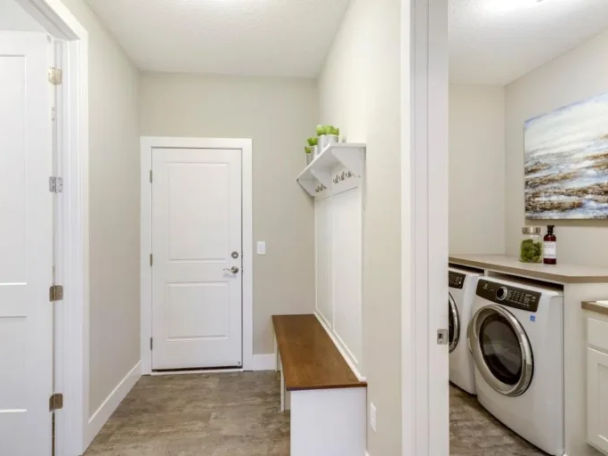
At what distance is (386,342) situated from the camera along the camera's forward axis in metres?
1.60

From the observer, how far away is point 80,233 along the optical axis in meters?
2.04

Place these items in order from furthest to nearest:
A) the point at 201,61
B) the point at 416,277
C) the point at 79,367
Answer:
the point at 201,61
the point at 79,367
the point at 416,277

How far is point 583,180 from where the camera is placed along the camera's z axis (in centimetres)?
272

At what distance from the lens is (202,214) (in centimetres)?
325

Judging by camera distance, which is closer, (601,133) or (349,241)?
(349,241)

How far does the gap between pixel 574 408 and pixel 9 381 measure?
2.92m

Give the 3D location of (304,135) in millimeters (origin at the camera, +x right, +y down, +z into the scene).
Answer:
(5, -834, 3369)

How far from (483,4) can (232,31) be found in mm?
1574

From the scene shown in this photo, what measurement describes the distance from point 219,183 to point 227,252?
0.61 meters

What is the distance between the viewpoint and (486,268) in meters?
2.53

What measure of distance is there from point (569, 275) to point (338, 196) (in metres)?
1.30

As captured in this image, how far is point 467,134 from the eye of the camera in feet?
11.3

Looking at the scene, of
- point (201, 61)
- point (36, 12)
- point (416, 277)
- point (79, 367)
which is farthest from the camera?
point (201, 61)

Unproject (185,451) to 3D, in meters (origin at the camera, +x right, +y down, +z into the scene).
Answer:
(-0.67, 1.27, 2.09)

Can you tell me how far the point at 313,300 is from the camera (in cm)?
337

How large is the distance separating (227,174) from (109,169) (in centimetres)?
102

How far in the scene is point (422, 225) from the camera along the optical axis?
4.30 feet

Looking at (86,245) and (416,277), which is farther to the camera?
(86,245)

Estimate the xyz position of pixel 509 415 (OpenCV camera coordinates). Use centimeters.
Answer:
(122, 111, 224)

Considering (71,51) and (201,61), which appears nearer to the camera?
(71,51)

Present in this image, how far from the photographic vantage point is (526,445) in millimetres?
2166

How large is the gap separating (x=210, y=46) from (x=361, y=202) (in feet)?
5.79
